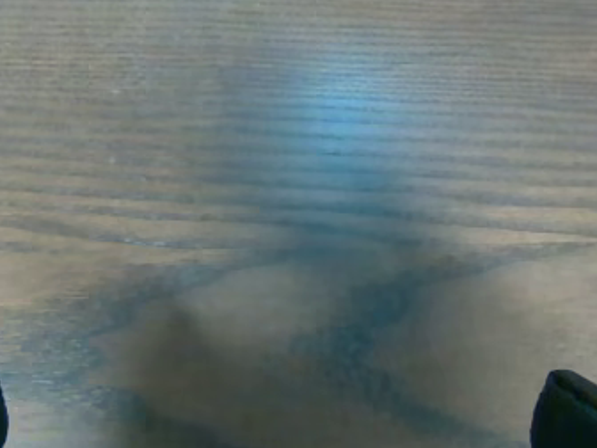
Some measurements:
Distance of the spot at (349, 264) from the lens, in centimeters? 19.9 centimeters.
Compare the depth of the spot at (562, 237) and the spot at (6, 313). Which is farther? The spot at (562, 237).
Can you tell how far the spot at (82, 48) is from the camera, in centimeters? 22.4 centimeters.
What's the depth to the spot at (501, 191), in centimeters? 21.5 centimeters.
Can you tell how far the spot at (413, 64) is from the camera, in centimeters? 23.4 centimeters.
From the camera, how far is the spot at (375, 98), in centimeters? 22.6 centimeters.
